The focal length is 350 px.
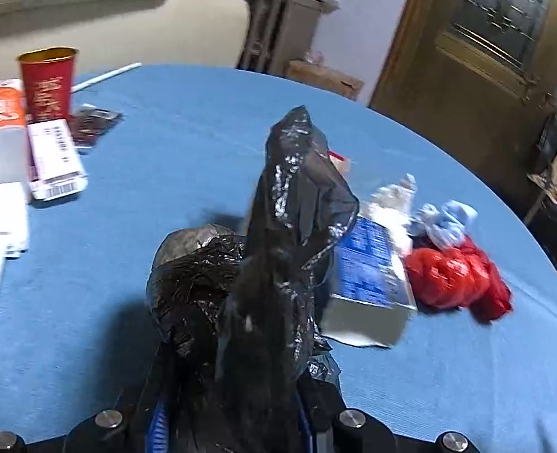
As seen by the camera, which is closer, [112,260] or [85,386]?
[85,386]

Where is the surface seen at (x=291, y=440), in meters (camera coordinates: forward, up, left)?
(0.084, -0.058, -0.006)

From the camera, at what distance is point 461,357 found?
0.239 m

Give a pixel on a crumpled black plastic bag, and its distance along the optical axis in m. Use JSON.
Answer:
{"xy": [259, 305], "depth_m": 0.089}

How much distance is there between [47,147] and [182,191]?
0.441 feet

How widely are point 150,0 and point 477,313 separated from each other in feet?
2.336

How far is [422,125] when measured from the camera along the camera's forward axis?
2.471 meters

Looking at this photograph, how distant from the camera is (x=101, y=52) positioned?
1.655ft

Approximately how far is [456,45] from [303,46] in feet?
3.696

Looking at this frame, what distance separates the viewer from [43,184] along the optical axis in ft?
0.745

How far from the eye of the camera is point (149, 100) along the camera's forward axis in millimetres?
443

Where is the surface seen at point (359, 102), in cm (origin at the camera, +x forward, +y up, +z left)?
(252.5, 94.5, -63.9)

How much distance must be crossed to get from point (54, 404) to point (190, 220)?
0.557 ft

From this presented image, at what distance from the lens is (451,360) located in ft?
0.767

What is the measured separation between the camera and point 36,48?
1.248 feet

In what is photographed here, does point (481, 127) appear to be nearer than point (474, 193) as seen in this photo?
No

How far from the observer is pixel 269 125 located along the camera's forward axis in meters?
0.468

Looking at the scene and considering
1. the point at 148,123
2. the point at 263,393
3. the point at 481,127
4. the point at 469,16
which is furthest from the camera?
the point at 481,127

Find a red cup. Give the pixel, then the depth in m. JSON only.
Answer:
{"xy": [48, 82], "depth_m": 0.288}
